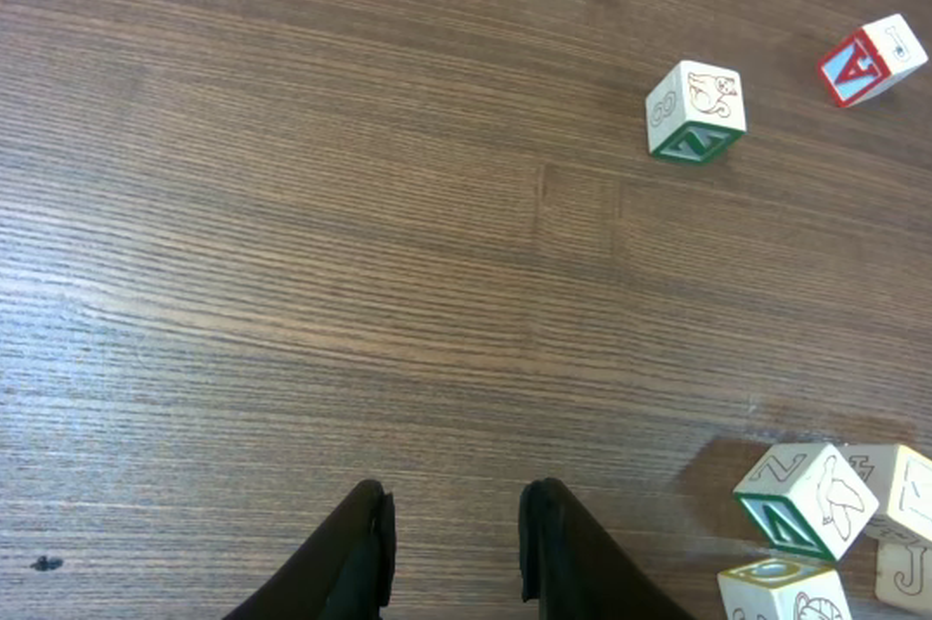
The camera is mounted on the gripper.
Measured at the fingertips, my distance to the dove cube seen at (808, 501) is 6 in.
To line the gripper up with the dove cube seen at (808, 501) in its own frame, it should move 5 in right and 3 in down.
